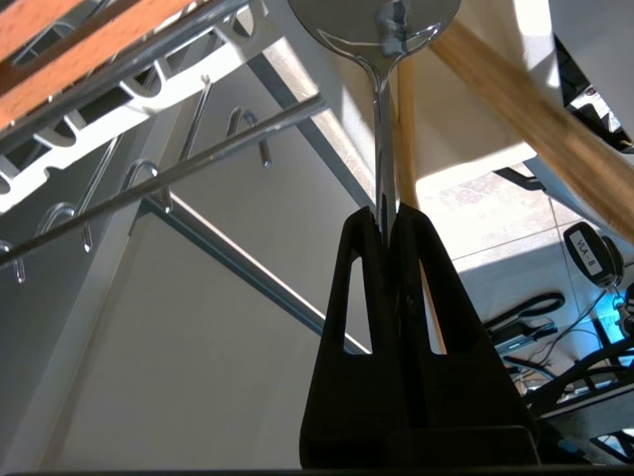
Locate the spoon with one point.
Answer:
(380, 80)

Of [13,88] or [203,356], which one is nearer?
[13,88]

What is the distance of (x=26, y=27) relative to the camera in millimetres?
151

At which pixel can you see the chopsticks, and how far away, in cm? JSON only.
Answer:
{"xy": [564, 152], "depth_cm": 13.8}

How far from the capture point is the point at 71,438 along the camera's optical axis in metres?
0.314

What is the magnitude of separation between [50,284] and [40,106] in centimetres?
22.6

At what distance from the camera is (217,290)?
0.478m

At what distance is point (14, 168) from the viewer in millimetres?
303

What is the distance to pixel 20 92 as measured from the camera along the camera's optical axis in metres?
0.168

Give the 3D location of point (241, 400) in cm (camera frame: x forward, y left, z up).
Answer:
(45.8, 7.8, -17.1)

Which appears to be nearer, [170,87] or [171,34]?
[171,34]

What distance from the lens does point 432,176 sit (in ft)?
0.613

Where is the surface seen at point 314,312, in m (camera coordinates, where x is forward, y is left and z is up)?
(0.637, 0.002, -0.110)

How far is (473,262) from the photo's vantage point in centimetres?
116.4

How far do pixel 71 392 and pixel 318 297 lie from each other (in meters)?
0.383

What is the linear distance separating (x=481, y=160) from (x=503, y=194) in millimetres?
877

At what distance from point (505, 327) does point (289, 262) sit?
1119 millimetres

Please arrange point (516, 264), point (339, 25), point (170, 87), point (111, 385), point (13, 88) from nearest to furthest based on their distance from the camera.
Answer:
point (339, 25) → point (13, 88) → point (170, 87) → point (111, 385) → point (516, 264)

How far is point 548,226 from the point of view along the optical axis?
1047mm
